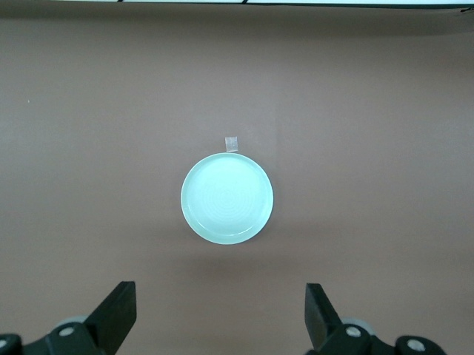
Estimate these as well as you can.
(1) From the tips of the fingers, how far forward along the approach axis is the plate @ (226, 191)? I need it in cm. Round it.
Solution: about 43 centimetres
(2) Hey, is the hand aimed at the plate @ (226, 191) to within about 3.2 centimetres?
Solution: yes
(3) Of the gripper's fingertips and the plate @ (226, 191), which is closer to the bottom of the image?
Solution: the gripper's fingertips
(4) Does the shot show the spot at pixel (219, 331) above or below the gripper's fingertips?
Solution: below
